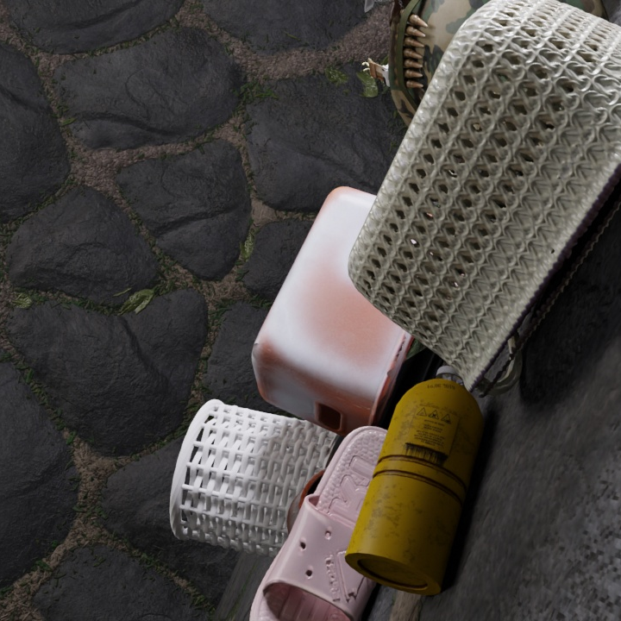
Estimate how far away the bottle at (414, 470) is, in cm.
58.1
